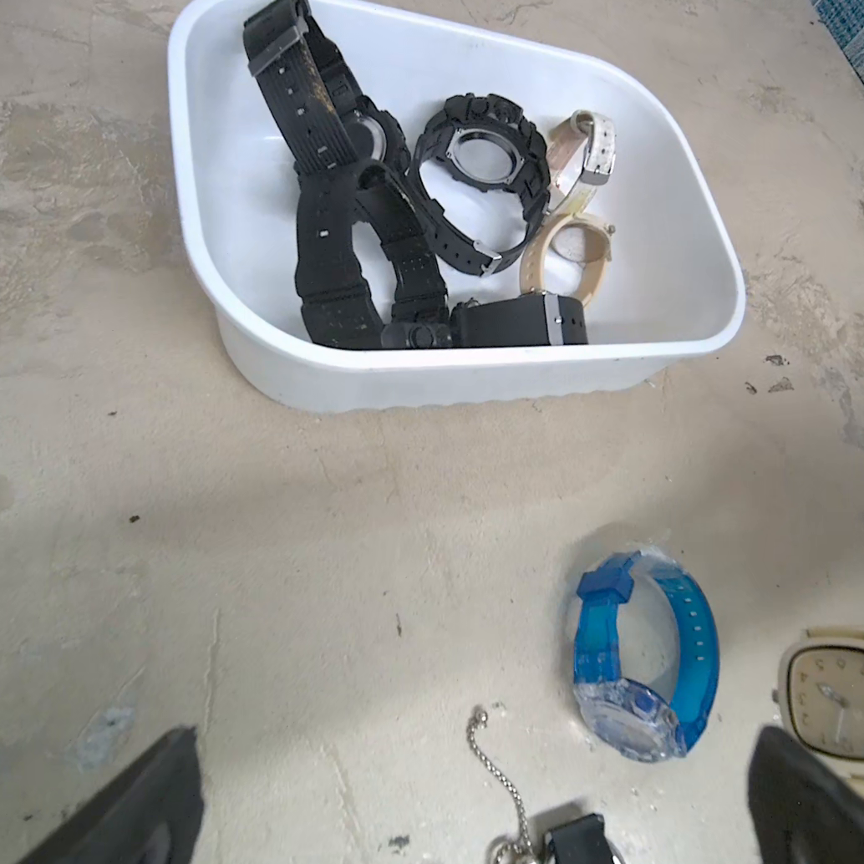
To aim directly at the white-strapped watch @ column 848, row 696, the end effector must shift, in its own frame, down.
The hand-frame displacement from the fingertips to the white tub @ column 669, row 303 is 4.1 inches to the right, 0.4 inches up and 9.3 inches forward.
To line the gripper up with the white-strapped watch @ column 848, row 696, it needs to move 4.3 inches to the right.
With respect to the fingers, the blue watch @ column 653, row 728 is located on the right.
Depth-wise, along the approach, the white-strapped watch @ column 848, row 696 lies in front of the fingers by 2.0 inches.
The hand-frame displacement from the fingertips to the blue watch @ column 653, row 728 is 2.5 inches to the right, 3.6 inches down and 2.9 inches forward.
